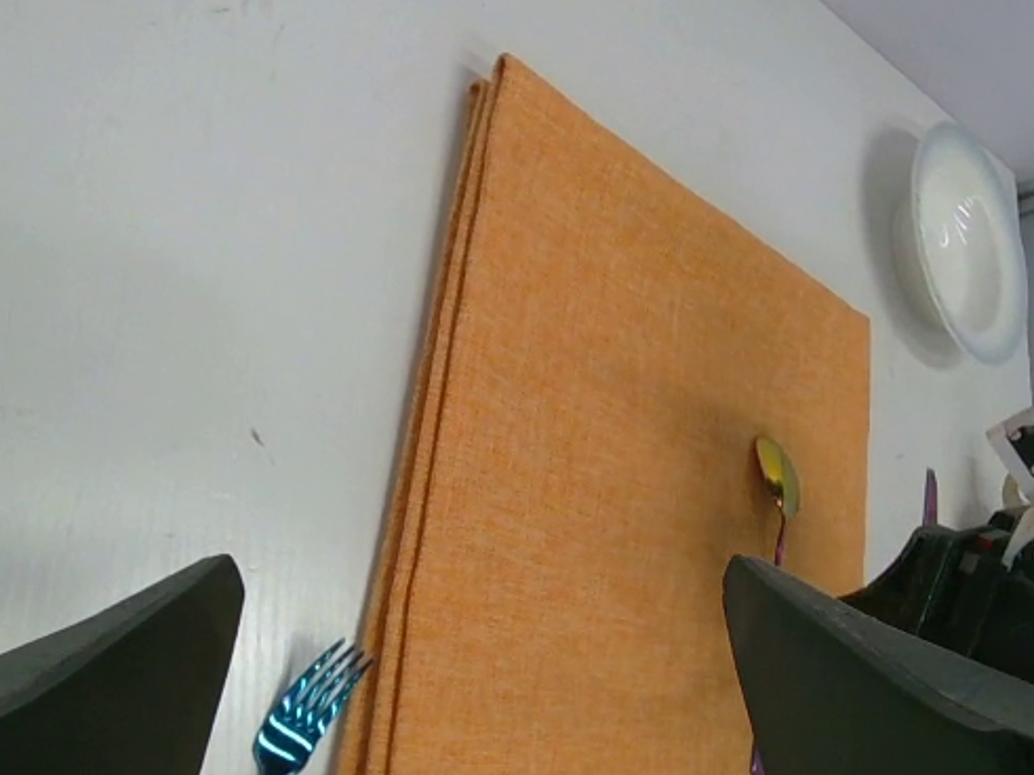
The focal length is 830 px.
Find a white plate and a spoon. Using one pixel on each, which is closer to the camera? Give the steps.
White plate: at (957, 222), depth ≈ 71.6 cm
Spoon: at (773, 464), depth ≈ 51.5 cm
Comparison: 51.5 < 71.6
Closer: spoon
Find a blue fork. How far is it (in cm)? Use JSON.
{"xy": [306, 708], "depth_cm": 32.1}
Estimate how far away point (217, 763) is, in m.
0.302
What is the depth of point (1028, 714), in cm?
7.7
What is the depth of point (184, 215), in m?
0.316
